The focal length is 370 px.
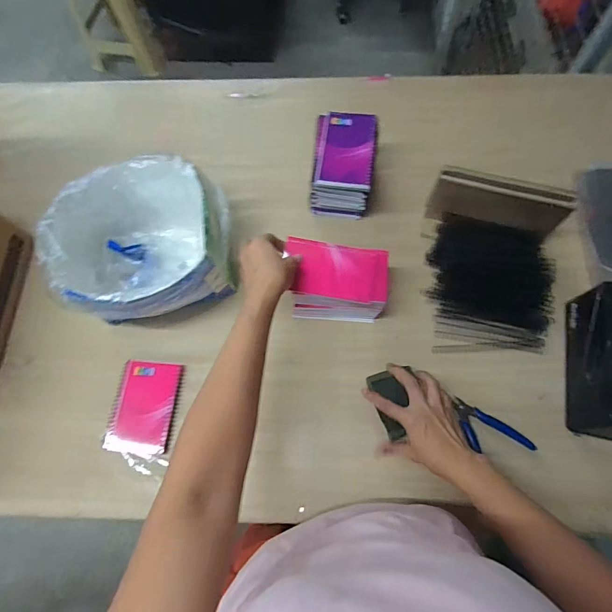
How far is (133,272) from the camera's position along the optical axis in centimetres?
62.1

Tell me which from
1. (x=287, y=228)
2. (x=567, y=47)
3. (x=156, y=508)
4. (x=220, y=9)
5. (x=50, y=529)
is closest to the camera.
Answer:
(x=156, y=508)

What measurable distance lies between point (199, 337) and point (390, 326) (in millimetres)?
331

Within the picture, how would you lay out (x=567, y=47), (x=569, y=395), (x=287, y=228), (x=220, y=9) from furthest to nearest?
(x=220, y=9)
(x=567, y=47)
(x=287, y=228)
(x=569, y=395)

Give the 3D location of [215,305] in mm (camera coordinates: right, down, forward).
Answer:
(-159, 0, 652)

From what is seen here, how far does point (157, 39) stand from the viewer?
2.233 meters

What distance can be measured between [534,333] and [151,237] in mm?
650

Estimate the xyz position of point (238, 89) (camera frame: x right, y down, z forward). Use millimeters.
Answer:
(-147, -467, 807)

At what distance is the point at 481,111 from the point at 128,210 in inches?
35.33

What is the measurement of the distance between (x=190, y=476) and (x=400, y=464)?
1.087ft

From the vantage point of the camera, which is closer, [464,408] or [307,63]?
[464,408]

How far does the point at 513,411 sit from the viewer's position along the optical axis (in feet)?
1.829

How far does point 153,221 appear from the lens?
65.4 cm

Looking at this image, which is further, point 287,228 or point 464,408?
point 287,228

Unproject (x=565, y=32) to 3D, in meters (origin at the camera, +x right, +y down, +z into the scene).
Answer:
(0.723, -0.762, 1.040)

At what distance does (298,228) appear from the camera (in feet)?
2.247

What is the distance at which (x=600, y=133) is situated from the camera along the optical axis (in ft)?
2.652

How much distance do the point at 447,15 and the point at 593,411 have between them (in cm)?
233.7

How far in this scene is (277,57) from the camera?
2390 millimetres

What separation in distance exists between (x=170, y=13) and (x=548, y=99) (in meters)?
2.204

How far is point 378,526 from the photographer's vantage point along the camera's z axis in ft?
1.216

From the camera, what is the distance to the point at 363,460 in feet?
1.807

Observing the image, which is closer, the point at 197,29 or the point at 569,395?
the point at 569,395
